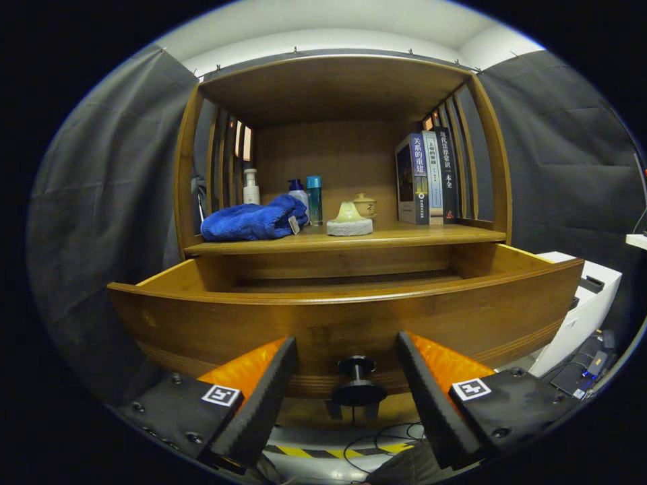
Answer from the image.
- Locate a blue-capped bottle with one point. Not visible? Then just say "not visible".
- (314, 199)
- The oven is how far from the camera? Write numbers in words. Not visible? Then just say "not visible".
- not visible
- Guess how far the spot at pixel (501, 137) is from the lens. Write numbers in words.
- twenty-five centimetres
